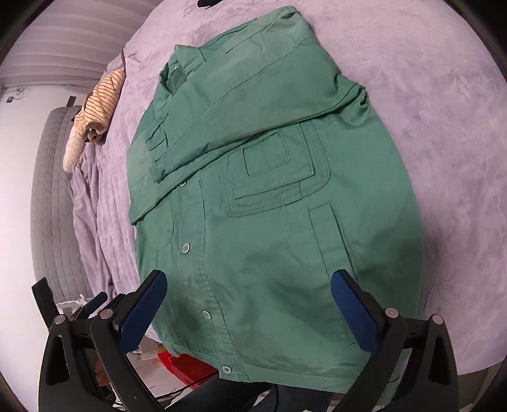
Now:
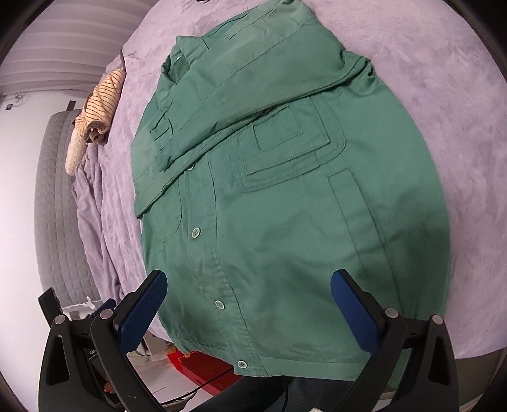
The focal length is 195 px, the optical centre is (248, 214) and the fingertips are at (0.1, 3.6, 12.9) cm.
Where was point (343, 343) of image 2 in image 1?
[316, 358]
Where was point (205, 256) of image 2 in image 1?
[194, 271]
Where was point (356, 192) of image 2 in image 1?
[333, 227]
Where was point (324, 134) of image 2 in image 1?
[310, 165]
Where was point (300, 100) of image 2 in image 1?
[290, 127]
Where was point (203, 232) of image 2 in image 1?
[193, 249]
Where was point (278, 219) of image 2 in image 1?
[260, 245]
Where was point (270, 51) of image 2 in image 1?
[265, 71]
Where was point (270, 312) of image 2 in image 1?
[251, 326]
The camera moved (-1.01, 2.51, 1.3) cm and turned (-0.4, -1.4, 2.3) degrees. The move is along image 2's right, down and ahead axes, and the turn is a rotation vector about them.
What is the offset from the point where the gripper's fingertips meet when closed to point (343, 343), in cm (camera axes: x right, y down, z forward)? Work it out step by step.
In image 1: (316, 358)
Lens distortion: too large to triangulate
Depth by eye: about 14.3 cm
Right of the camera: about 9.4 cm
Down from the camera: about 12.7 cm
From the fingertips = (right, down, depth) - fingertips = (9.4, 12.7, 14.3) - (0.1, 3.6, 12.9) = (9.3, 9.1, 1.4) cm
Would the fingertips close on that exact spot? no
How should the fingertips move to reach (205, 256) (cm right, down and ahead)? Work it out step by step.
In image 1: (194, 271)
Lens distortion: too large to triangulate
Depth by eye: about 24.5 cm
Right of the camera: about -5.6 cm
Down from the camera: about 5.5 cm
From the fingertips = (right, down, depth) - fingertips = (-5.6, 5.5, 24.5) - (0.1, 3.6, 12.9) = (-5.7, 1.9, 11.6) cm
Would the fingertips close on that exact spot? no
